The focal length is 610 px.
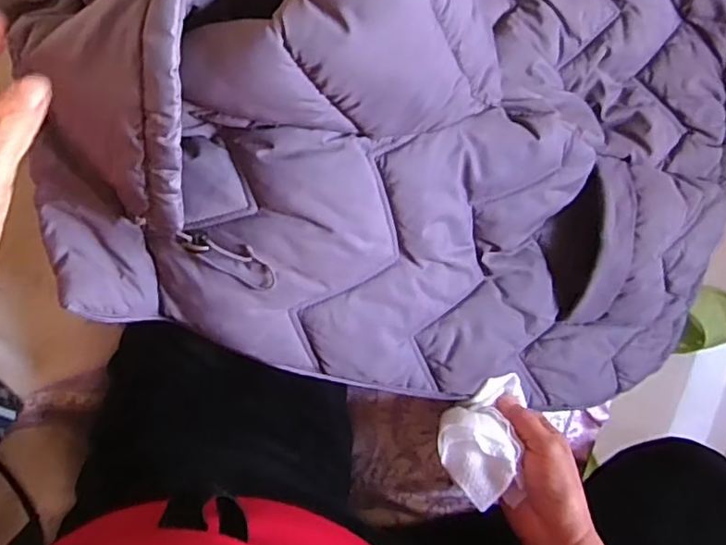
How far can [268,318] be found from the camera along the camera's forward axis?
393 millimetres

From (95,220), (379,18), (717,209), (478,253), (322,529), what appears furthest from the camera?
(717,209)

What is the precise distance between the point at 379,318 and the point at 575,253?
216mm

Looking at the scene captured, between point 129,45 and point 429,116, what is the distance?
17.3 centimetres

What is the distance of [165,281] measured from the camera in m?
0.375

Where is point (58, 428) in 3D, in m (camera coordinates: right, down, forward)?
(-0.247, 0.127, 0.491)

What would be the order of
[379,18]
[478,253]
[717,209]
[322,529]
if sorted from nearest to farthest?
[379,18] < [322,529] < [478,253] < [717,209]

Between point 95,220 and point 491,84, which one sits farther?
point 491,84

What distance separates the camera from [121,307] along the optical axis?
1.181 feet

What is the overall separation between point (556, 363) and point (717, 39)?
34.2cm

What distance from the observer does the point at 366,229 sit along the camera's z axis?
380 mm

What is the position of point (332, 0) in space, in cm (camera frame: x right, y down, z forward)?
(-1.4, -12.6, 27.9)

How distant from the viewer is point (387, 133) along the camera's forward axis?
0.362 meters

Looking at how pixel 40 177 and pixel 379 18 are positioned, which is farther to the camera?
pixel 40 177

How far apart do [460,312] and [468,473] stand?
123mm

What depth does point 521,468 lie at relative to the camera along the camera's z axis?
1.602ft

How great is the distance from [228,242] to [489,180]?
0.185 meters

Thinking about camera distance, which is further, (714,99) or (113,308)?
(714,99)

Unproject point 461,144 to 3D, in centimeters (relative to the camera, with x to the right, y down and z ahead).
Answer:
(6.2, -8.2, 39.3)

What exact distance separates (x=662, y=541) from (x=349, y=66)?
1.803ft

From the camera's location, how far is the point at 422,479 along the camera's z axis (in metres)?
0.537

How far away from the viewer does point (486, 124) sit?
40.0cm

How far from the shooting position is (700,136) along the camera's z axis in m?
0.589
